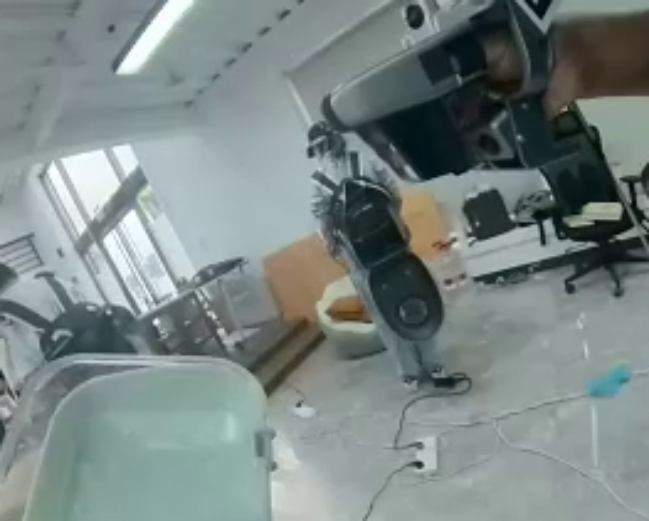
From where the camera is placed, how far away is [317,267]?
3.761 meters

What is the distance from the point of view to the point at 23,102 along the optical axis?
205.8cm

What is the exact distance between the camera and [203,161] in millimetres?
4114

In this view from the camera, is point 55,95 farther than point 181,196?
No

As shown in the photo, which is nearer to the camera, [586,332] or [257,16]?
[586,332]

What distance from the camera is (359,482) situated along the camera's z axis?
1512 millimetres

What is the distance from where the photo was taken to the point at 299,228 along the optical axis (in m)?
3.894

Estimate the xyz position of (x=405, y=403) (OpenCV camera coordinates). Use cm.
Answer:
(47.9, 78.7, 199.5)

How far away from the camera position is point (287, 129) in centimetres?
359.9

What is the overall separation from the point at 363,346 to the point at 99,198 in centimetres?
492.0

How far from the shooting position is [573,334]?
1.903 metres

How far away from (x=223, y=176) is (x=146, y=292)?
2.852 meters

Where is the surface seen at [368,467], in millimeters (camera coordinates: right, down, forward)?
(239, 962, 1585)

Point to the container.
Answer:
[127, 472]

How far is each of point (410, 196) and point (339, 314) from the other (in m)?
1.179

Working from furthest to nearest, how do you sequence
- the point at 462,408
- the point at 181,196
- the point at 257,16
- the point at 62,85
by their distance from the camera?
1. the point at 181,196
2. the point at 257,16
3. the point at 62,85
4. the point at 462,408

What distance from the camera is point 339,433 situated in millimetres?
1962

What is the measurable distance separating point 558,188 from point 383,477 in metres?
2.180
